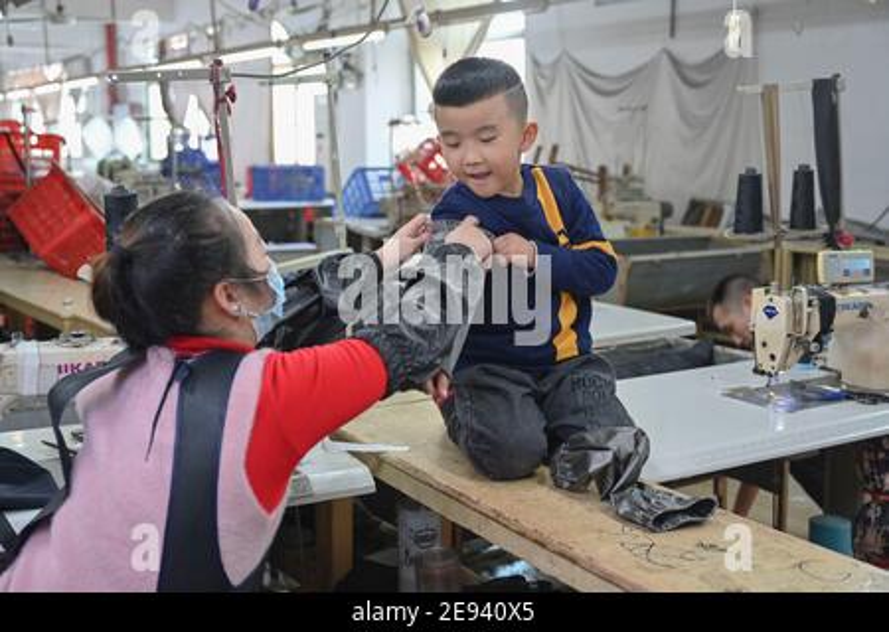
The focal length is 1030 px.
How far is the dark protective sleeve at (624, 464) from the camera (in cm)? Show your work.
Opposite edges: (564, 442), (712, 513)
True span ~ 28.0 cm
Span in the image = sqrt((712 - 564)**2 + (513 - 442)**2) = 164 px
Distance from the camera = focal length * true span / span in the image = 1030 * 28.0 / 164 = 175.9 cm
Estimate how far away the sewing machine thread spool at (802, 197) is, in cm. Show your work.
Opposite edges: (802, 163), (802, 230)
True span ~ 22.1 cm
Span in the image = 230 - 163 = 67 px
Distance from the camera = focal length * true span / span in the image = 1030 * 22.1 / 67 = 339.7 cm
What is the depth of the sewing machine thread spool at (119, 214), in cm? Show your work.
Opposite edges: (137, 194), (106, 239)
True span ~ 17.0 cm
Span in the image = sqrt((137 - 106)**2 + (239 - 194)**2) = 55 px
Distance from the camera = focal length * true span / span in the image = 1030 * 17.0 / 55 = 318.4 cm
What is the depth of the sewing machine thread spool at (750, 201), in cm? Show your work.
Opposite edges: (748, 167), (748, 234)
True span ~ 23.8 cm
Span in the image = 234 - 167 = 67 px
Distance from the camera = focal length * true span / span in the image = 1030 * 23.8 / 67 = 365.9 cm
